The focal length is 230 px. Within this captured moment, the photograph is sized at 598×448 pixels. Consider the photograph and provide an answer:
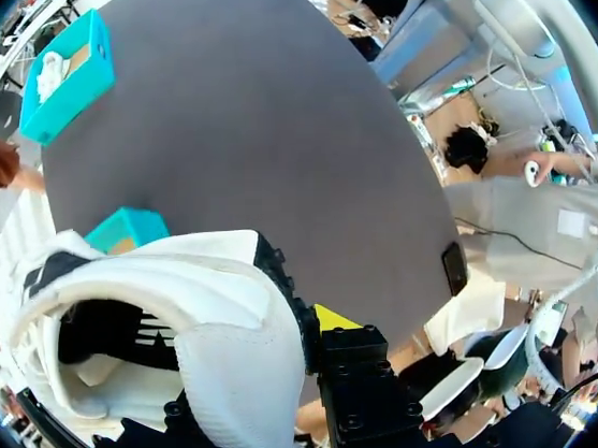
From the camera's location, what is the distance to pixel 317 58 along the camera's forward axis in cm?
47.5

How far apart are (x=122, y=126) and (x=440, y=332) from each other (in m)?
1.570

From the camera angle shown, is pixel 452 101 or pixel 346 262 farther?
pixel 452 101

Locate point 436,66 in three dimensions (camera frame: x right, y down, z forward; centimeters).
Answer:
(50.7, -57.0, 56.4)

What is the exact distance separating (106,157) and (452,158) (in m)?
1.959

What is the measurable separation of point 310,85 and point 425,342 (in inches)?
64.70

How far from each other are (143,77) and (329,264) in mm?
653

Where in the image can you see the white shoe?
[199, 300]

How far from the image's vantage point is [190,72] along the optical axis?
41.2 cm

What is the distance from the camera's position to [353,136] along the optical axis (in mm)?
488

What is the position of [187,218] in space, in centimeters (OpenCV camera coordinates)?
(-22.3, -1.0, 41.7)

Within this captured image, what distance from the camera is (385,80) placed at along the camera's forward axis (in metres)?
0.772

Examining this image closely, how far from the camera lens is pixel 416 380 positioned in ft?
2.705

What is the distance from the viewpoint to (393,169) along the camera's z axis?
508 millimetres

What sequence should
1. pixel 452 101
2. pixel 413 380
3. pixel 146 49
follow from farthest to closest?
1. pixel 452 101
2. pixel 413 380
3. pixel 146 49

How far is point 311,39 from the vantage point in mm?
473

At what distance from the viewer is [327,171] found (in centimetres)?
47.5

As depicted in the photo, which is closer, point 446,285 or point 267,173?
point 267,173
